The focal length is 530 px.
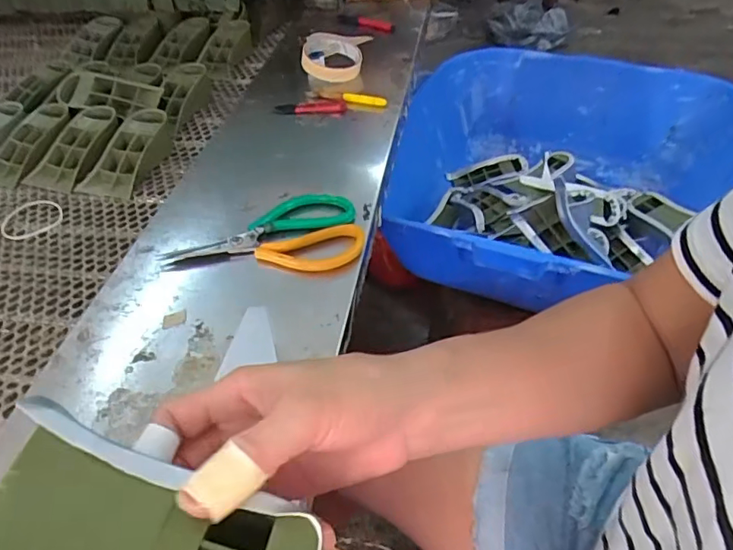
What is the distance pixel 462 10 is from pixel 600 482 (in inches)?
84.44

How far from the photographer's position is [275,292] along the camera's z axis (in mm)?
466

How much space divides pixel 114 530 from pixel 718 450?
22.2cm

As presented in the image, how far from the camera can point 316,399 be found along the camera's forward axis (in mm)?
212

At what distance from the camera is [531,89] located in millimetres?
1030

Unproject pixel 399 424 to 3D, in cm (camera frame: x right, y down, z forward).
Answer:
(1.5, 6.7, 23.7)

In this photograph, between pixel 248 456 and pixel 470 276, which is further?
pixel 470 276

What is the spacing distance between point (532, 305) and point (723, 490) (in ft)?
1.795

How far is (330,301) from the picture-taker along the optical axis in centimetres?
45.5

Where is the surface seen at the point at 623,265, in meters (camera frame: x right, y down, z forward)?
(0.364, -0.013, 0.777)

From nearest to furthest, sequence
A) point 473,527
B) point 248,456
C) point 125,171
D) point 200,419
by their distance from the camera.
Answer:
point 248,456 → point 200,419 → point 473,527 → point 125,171

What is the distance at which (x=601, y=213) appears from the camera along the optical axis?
78.9cm

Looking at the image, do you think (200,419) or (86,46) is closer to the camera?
(200,419)

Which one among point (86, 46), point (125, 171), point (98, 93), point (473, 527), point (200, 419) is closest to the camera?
point (200, 419)

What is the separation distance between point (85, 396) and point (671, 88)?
3.362 feet

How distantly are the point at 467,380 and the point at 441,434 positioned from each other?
29mm

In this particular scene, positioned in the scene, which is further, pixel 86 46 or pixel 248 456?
pixel 86 46

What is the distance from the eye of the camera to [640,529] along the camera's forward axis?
0.872 feet

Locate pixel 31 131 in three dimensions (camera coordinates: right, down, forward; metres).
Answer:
(-0.441, -0.189, 0.663)

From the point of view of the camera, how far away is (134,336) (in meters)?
0.430

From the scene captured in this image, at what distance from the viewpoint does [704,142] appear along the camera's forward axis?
0.915m

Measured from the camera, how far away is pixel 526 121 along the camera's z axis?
1.051 m

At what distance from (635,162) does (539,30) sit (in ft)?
5.247
